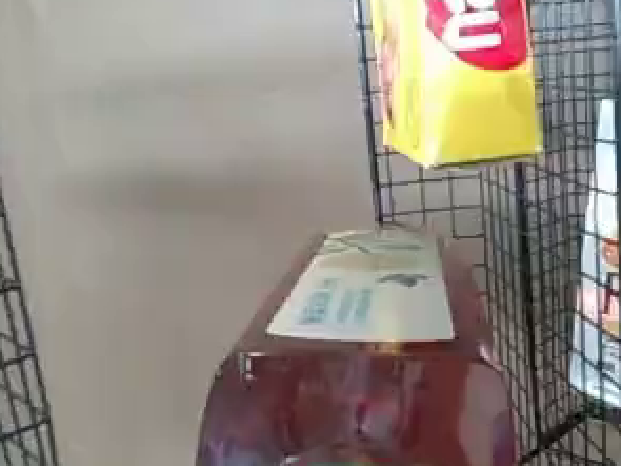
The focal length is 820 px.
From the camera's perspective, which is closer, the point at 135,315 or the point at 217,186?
the point at 217,186

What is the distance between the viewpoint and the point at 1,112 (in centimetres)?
99.2

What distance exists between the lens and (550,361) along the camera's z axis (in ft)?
1.57

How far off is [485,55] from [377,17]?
8.1cm

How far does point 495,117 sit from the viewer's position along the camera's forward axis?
23.7cm

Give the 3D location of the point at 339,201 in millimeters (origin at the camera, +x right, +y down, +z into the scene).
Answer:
(22, -23, 600)

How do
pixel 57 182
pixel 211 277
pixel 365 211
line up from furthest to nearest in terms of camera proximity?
pixel 57 182 > pixel 211 277 > pixel 365 211

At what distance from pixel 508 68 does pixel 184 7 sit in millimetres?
500

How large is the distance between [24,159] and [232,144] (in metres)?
0.39

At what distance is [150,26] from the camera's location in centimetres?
72.8

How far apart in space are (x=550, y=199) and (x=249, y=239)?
29.7 centimetres

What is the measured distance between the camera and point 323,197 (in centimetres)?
61.2

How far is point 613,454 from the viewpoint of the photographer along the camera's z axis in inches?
18.31

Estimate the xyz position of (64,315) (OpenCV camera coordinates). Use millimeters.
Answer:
(-287, 97, 988)

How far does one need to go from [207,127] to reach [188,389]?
0.896 ft

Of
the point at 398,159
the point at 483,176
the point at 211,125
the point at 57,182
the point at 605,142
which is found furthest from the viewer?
the point at 57,182

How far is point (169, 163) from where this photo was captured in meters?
0.75

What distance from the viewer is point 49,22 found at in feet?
2.81

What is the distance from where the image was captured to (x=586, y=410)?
46.0 centimetres

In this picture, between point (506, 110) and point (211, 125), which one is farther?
point (211, 125)

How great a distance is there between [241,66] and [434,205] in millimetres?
212

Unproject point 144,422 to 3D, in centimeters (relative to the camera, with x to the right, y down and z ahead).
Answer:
(-17.9, 20.7, 90.3)

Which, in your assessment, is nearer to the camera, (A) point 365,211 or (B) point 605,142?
(B) point 605,142
